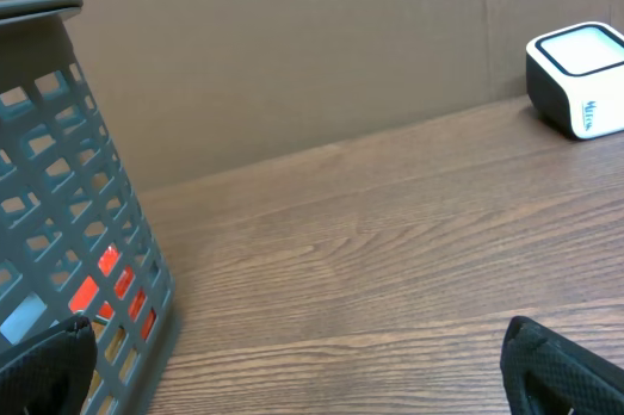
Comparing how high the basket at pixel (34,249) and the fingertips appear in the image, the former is higher.
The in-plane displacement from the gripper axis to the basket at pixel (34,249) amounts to 13.8 centimeters to the left and 4.2 centimeters down.
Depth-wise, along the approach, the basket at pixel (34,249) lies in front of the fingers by 10.3 centimeters.
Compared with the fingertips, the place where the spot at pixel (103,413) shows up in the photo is lower.
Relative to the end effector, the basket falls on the left.
